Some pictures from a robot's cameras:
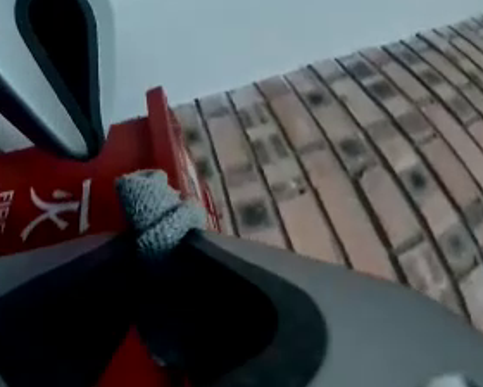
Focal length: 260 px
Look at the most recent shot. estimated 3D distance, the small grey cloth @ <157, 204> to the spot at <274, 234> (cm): 27.5
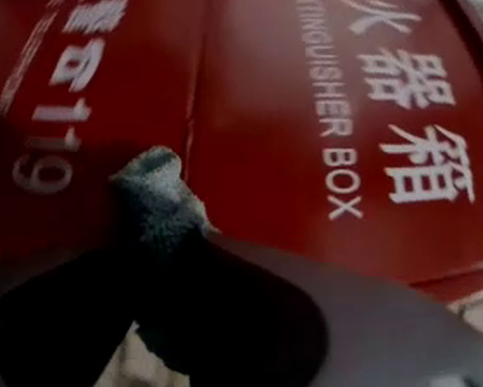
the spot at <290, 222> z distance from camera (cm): 14.2
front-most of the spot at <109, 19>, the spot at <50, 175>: spot at <50, 175>
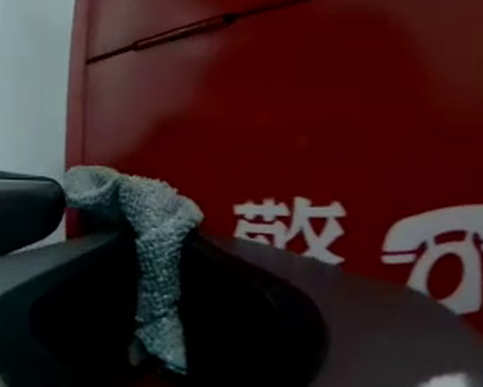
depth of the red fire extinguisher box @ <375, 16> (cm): 7.8
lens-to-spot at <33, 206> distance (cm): 8.4
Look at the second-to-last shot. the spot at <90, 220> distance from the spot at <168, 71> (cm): 10.9
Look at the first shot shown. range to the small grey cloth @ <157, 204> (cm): 10.9
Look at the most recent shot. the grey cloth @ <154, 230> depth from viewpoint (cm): 10.1
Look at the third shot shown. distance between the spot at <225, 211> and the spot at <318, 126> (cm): 4.8
